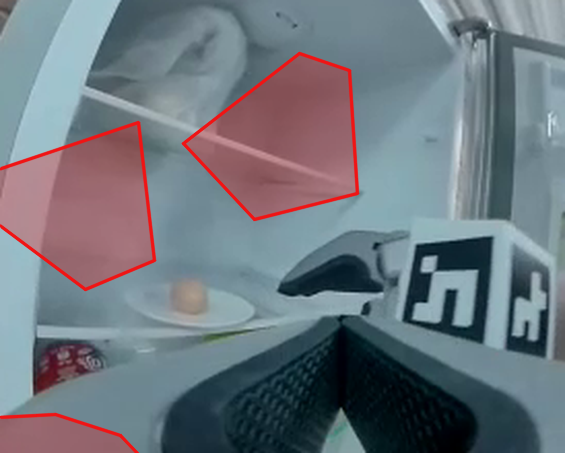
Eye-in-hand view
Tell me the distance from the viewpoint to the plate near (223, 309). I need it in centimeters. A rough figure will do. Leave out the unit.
40
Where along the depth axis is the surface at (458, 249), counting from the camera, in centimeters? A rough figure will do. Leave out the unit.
14
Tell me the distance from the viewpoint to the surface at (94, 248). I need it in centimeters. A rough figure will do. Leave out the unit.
51
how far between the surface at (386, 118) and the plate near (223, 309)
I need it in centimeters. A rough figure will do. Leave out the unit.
38
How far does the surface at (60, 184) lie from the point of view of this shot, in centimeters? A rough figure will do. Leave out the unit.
46
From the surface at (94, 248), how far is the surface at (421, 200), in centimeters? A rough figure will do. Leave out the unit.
53
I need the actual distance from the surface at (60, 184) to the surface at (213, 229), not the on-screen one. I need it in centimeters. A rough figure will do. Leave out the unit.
30
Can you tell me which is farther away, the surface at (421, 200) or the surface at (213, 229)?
surface at (213, 229)
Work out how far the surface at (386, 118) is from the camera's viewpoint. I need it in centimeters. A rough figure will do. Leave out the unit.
47
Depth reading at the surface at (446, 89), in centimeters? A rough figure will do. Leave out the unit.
40
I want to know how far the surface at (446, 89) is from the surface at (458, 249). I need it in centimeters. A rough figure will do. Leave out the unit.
38
